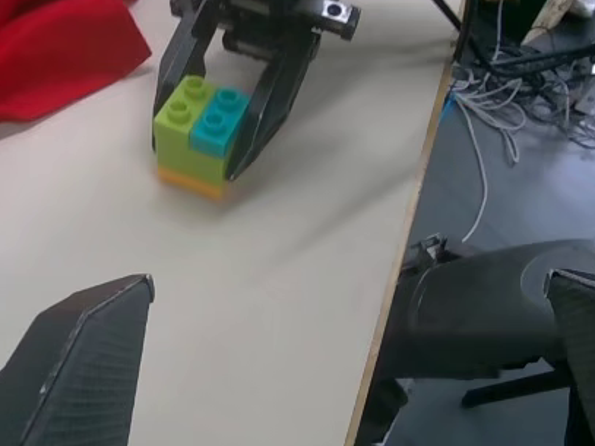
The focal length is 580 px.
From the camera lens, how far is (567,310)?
98mm

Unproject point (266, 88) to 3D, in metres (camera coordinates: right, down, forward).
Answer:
(-0.014, -0.060, 0.260)

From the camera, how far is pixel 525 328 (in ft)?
1.30

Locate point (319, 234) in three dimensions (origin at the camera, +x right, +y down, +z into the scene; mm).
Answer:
(10, 5, 266)

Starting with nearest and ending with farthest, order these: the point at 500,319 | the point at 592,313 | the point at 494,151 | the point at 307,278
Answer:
1. the point at 592,313
2. the point at 307,278
3. the point at 500,319
4. the point at 494,151

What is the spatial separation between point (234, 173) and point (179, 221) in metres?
0.03

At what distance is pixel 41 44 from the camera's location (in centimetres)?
28.7

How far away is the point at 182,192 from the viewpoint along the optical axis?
0.888 feet

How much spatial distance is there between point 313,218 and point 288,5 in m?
0.10

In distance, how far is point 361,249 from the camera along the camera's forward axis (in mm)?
264

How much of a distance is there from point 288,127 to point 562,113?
131.2cm

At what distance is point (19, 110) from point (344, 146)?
0.533 ft

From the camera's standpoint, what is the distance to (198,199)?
0.27 metres

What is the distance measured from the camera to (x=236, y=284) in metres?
0.24

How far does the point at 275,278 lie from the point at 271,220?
0.102 feet

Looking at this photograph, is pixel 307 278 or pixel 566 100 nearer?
pixel 307 278

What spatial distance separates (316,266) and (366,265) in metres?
0.02

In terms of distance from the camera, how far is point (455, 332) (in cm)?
44.5

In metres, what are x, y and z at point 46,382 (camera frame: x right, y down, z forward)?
(-0.028, 0.017, 0.062)

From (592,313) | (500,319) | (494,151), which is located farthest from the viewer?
(494,151)

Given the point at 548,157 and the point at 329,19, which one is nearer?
the point at 329,19

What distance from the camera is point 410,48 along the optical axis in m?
0.35

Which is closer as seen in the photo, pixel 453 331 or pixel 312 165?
pixel 312 165
